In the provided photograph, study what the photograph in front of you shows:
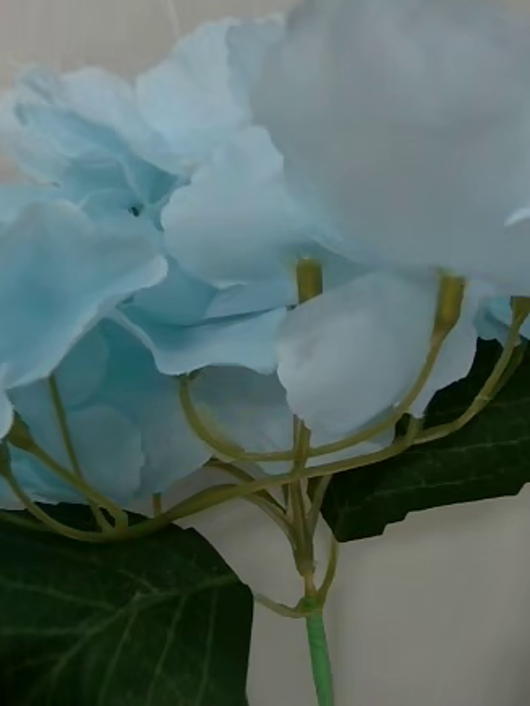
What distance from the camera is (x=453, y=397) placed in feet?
0.411

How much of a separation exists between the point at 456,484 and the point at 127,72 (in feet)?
0.406

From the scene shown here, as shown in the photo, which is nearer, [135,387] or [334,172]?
[334,172]

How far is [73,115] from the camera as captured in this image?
0.109m

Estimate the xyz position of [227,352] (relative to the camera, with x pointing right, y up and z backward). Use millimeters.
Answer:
(-6, 0, -100)

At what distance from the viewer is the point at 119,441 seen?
11.6 centimetres

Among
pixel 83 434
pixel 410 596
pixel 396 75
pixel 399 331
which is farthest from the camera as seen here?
pixel 410 596

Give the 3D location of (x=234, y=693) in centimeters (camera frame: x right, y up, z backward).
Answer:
(-0.5, -5.7, -10.4)

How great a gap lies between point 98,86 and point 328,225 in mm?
53

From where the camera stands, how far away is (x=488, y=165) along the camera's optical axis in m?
0.075

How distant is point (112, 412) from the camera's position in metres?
0.115

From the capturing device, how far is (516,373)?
12.5 centimetres

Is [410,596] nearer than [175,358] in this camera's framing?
No

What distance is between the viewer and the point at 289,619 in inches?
6.47

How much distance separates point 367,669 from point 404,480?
0.070 metres

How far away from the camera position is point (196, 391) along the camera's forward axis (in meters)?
0.111

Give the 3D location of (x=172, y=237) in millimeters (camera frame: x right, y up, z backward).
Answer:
(-15, 18, -102)

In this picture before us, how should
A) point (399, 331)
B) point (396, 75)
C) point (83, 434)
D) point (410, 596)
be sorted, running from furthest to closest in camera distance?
1. point (410, 596)
2. point (83, 434)
3. point (399, 331)
4. point (396, 75)

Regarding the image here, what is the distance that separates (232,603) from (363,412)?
0.161 feet

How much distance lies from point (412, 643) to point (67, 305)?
5.19 inches

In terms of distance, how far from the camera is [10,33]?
0.154 m

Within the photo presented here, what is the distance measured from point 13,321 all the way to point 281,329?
1.53 inches

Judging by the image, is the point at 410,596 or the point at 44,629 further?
the point at 410,596
